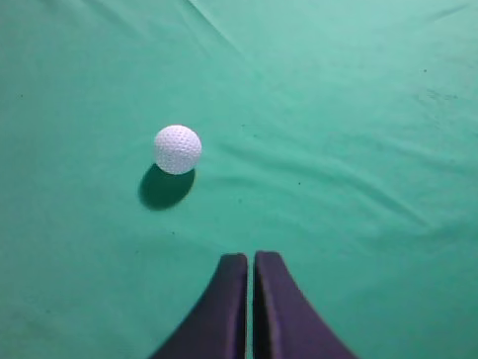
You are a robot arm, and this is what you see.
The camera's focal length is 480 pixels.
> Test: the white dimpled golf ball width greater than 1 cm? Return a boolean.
True
